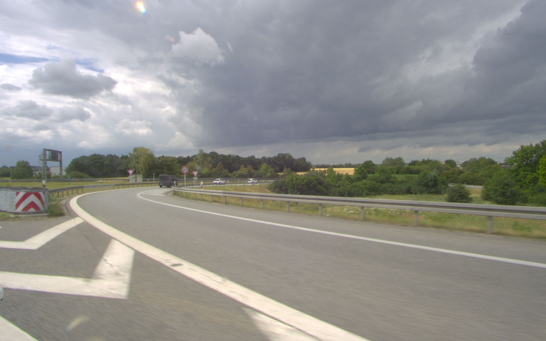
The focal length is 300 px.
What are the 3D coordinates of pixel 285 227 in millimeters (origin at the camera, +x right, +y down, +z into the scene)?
(391, 1706, 9213)

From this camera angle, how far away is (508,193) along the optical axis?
243 feet

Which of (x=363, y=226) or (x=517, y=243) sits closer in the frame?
(x=517, y=243)

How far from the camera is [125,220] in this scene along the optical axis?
10.4 m

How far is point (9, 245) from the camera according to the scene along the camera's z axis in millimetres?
6379

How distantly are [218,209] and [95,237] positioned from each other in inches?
321

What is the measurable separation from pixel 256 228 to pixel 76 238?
15.3ft

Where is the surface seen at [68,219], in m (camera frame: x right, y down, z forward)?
(-7.15, 1.64, 10.35)

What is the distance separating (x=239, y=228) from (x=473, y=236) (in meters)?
6.44

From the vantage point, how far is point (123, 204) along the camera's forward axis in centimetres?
1738

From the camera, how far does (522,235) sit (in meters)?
8.77

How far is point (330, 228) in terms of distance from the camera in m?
9.11

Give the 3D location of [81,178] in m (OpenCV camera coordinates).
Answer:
(-47.12, 1.99, 72.86)

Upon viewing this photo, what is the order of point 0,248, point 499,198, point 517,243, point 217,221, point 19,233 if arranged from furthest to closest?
1. point 499,198
2. point 217,221
3. point 19,233
4. point 517,243
5. point 0,248

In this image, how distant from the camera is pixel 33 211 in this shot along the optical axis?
1103 centimetres

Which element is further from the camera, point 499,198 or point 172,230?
point 499,198

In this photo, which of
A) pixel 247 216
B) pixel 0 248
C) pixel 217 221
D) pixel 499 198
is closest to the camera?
pixel 0 248

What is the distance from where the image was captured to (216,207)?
16.2 metres

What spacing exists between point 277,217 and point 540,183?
9755 centimetres

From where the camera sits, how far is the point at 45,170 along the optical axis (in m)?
68.4

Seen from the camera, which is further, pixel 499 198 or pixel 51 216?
pixel 499 198

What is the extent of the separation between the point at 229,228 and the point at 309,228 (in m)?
2.44

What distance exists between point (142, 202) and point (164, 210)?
6.83 metres
